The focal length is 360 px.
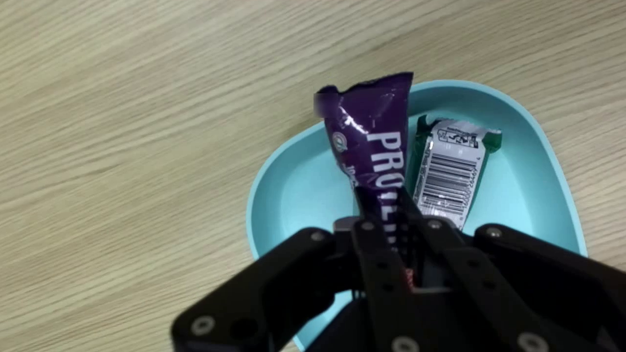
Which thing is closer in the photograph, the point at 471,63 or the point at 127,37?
the point at 471,63

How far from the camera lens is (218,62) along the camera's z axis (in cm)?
23.8

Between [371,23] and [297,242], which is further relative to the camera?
[371,23]

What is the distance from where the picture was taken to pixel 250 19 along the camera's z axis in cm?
23.0

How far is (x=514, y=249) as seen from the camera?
0.368ft

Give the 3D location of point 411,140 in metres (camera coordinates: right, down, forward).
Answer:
(0.061, -0.020, 0.228)

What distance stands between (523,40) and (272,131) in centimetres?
16.5

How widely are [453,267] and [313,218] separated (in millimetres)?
158

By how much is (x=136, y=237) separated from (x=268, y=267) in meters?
0.206

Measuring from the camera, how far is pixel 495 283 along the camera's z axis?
0.288ft

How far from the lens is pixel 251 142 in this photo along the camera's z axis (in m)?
0.245

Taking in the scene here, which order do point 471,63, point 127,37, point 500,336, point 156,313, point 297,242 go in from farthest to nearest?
point 156,313, point 127,37, point 471,63, point 297,242, point 500,336

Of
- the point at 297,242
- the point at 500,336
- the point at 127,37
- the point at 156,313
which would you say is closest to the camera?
the point at 500,336

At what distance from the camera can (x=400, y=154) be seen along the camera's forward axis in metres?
0.156

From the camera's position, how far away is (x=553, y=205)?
209mm

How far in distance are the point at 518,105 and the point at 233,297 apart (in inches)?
7.03

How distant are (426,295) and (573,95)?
19.4 cm

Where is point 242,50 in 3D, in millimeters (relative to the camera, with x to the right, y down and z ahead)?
(-48, -80, 234)

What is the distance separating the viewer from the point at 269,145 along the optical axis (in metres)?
0.244

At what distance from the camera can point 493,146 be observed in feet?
0.677

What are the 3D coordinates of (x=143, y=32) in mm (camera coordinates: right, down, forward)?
(-116, -94, 240)

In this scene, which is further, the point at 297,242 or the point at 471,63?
the point at 471,63

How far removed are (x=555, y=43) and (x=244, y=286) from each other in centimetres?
22.6
